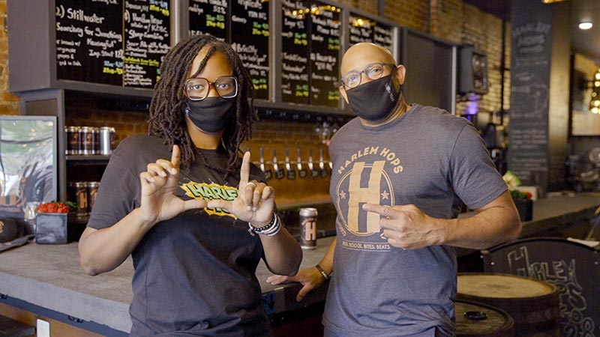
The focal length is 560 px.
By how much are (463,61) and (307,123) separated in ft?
8.74

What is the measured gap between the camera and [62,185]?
2994 mm

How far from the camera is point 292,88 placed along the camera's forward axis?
15.0 ft

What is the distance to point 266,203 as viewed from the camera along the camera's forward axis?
4.40ft

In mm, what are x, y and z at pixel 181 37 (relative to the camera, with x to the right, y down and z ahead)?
(-769, -857, 3623)

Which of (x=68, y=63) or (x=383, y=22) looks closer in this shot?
(x=68, y=63)

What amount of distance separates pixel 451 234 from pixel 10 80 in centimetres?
278

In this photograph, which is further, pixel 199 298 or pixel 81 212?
pixel 81 212

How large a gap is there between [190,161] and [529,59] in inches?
263

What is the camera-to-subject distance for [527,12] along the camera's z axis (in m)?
7.10

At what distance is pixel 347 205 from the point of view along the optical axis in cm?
169

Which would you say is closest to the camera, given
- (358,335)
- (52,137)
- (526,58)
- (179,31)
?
(358,335)

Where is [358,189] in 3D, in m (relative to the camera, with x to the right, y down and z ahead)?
(0.17, 0.06, 1.67)

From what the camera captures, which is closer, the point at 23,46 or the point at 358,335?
the point at 358,335

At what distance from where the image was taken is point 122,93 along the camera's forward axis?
326 centimetres

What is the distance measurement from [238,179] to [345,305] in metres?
0.50

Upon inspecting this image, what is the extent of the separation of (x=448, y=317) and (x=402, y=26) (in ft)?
15.0

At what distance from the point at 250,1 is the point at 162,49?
917mm

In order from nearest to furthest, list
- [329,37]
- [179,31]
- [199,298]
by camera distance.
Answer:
[199,298]
[179,31]
[329,37]

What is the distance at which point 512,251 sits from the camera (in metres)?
2.94

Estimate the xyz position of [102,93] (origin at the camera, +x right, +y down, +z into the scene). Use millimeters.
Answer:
(-1137, -434, 3203)

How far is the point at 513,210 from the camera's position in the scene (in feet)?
5.06

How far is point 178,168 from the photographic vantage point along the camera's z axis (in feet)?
4.21
